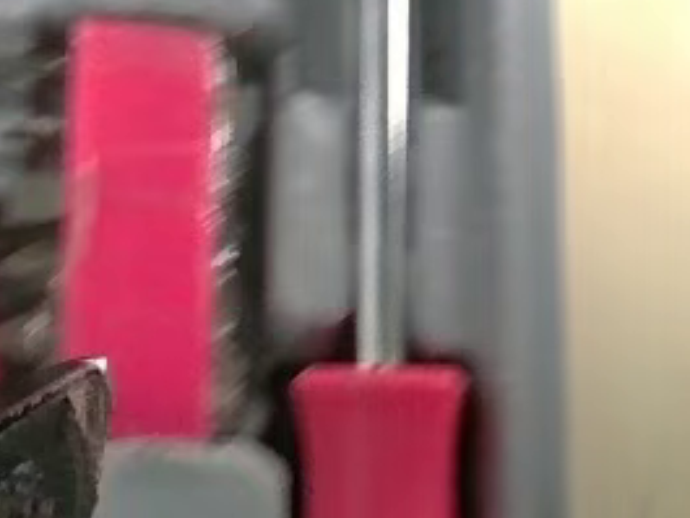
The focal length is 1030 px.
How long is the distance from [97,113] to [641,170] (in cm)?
7.3

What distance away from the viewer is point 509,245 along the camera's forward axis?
116 mm

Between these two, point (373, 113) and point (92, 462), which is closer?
point (92, 462)

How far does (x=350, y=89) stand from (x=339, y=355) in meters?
0.03

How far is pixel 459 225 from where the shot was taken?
0.12 metres

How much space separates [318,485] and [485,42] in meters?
0.06

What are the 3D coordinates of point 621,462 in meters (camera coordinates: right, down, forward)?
(0.036, 0.026, 0.132)

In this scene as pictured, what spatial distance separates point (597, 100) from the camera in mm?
141

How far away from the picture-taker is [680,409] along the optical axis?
0.13 meters

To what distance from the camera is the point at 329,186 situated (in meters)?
0.12

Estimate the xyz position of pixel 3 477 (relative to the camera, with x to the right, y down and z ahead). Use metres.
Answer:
(-0.025, 0.016, 0.075)

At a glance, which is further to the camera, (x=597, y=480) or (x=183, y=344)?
(x=597, y=480)

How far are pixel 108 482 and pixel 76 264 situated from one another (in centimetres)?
2.4

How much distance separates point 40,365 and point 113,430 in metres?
0.01

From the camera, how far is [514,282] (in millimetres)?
115

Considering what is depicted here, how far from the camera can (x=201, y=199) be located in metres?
0.12

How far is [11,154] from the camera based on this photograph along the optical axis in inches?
4.50

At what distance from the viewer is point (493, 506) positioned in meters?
0.11

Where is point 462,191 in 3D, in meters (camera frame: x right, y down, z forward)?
(0.014, -0.008, 0.121)
